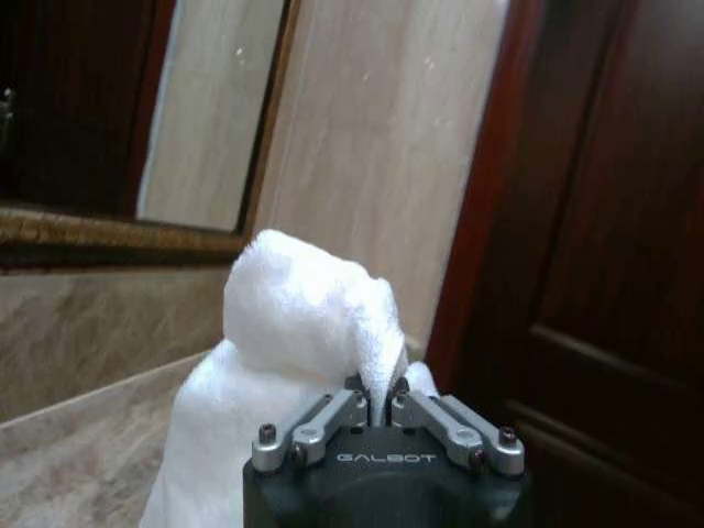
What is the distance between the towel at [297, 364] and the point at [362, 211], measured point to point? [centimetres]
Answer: 56.7
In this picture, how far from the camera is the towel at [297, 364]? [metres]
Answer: 0.203
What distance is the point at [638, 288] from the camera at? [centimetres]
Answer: 66.1
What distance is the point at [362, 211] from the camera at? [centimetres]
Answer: 75.4
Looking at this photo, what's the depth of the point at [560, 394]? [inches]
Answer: 27.5
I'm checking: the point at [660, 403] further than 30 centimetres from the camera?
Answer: Yep.
